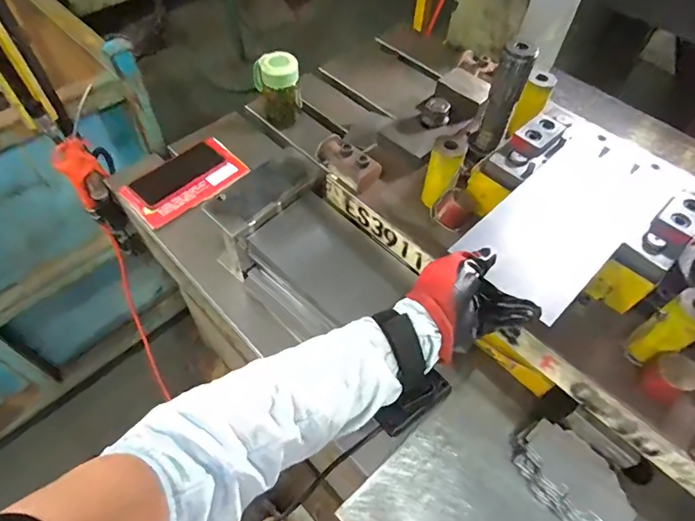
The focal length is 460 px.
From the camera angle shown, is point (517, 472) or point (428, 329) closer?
point (428, 329)

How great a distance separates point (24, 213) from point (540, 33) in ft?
4.10

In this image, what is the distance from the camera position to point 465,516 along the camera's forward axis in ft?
1.76

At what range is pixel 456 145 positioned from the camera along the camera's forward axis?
1.814 feet

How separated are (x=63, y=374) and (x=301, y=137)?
1.24 metres

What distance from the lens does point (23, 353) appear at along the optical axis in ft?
4.16

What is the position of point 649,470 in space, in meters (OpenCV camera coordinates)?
(0.366, 0.255, 0.564)

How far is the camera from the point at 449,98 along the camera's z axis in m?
0.71

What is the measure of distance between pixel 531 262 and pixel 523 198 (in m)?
0.09

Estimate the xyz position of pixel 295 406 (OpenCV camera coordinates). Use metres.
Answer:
(-0.038, 0.106, 0.335)

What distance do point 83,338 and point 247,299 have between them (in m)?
1.10

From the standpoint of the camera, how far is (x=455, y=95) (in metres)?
0.70

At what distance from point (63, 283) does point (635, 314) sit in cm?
126.4

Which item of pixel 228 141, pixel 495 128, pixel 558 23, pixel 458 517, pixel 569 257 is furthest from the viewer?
pixel 558 23

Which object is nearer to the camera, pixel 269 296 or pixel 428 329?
pixel 428 329

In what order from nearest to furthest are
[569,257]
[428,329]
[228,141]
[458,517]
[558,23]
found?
[428,329]
[569,257]
[458,517]
[228,141]
[558,23]

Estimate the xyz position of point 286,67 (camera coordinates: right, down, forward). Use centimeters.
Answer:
(-10.8, -34.4, 81.8)

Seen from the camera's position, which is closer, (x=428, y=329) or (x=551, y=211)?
(x=428, y=329)

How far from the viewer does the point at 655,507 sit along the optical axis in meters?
0.55

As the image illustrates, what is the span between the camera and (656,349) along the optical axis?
1.568 feet

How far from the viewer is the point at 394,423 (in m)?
0.39

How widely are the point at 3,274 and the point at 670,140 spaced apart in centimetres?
176.0

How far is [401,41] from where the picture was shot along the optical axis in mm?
1326
